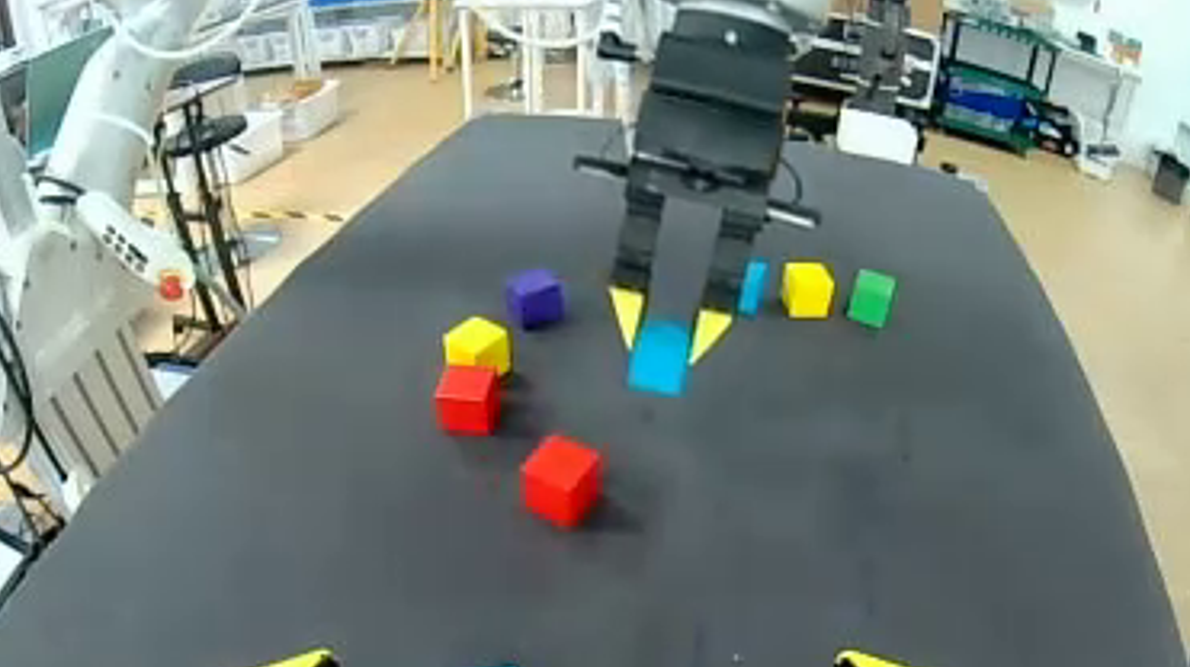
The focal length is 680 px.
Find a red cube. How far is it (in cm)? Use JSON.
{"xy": [566, 472], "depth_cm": 33.6}
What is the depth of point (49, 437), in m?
0.532
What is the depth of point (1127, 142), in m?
3.442
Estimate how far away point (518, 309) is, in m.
0.471
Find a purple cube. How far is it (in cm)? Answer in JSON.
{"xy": [537, 303], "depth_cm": 46.6}
